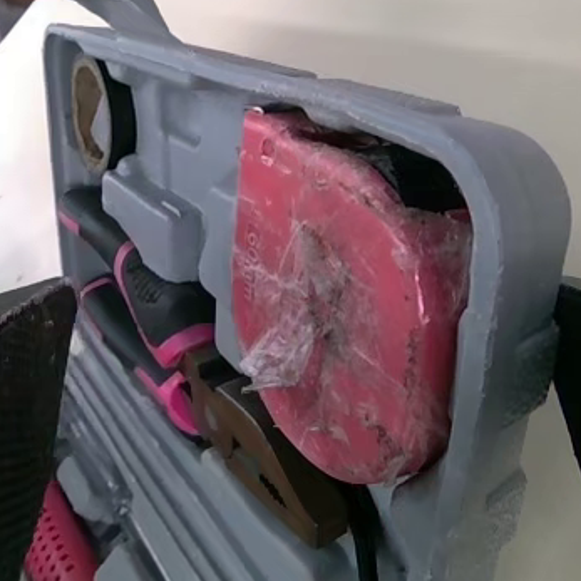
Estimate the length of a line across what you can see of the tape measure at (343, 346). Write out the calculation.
True size ≈ 5.1 cm
Endpoints: (334, 476), (359, 151)
Size in the image = √((359 − 334)² + (476 − 151)²) = 326 px
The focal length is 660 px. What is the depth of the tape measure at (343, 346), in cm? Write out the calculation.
Distance from the camera = focal length × true size / size in the image = 660 × 5.1 / 326 = 10.3 cm
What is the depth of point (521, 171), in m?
0.08
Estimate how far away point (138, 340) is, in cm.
19.1
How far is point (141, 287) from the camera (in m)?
0.17
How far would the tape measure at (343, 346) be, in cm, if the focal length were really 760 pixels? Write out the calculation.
Distance from the camera = focal length × true size / size in the image = 760 × 5.1 / 326 = 11.9 cm
